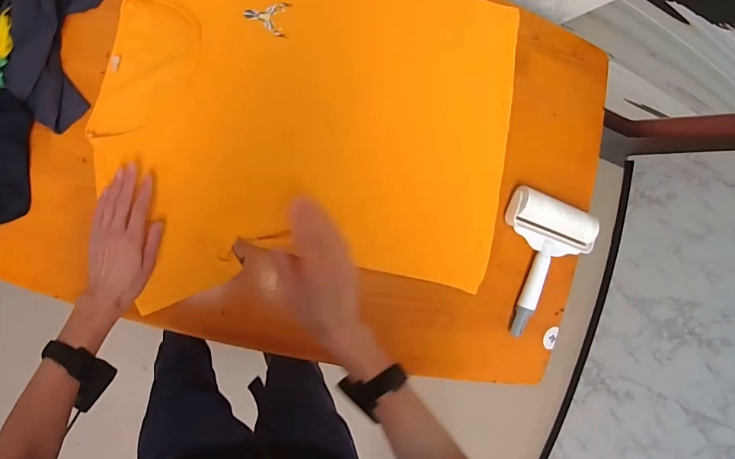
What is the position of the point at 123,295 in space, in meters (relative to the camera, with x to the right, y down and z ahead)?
(-0.277, 0.080, 0.485)

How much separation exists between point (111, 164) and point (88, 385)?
0.28 meters

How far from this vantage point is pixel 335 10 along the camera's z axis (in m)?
0.58

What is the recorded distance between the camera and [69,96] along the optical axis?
49.8 cm

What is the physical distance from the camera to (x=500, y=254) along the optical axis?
0.69 metres

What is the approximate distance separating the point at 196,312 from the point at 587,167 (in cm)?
64.9

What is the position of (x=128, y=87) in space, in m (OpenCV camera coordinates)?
(-0.301, -0.180, 0.521)

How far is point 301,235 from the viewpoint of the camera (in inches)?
20.27

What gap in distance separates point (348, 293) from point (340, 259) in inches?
1.52

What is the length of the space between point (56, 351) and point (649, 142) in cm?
176.6

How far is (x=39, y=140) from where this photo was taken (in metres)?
0.50

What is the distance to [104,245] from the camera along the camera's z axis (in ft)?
1.56

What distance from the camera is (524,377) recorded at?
0.74 m

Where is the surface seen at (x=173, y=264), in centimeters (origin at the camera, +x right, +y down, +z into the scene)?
(-24.3, 4.8, 55.8)

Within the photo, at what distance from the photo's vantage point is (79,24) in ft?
1.64

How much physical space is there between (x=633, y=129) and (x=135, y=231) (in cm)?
156.1

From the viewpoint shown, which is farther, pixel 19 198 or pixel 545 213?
pixel 545 213

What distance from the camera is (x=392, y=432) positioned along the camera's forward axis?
471 mm

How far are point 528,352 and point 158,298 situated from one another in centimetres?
57.7
